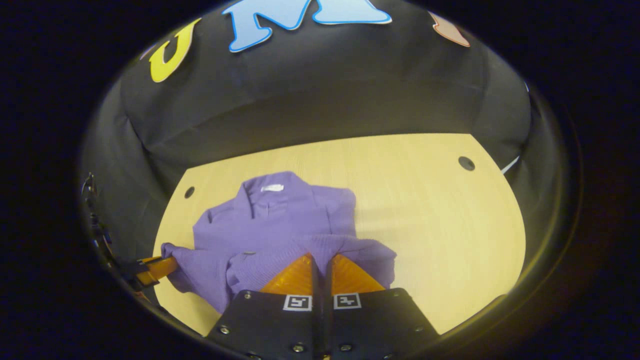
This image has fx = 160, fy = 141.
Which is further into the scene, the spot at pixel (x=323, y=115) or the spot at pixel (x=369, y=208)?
spot at pixel (x=323, y=115)
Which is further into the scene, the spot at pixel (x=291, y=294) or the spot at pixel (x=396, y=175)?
spot at pixel (x=396, y=175)
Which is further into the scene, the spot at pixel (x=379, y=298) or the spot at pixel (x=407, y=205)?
spot at pixel (x=407, y=205)
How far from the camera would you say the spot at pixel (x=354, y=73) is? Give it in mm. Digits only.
267
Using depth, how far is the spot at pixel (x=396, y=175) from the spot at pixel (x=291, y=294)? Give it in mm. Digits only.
328
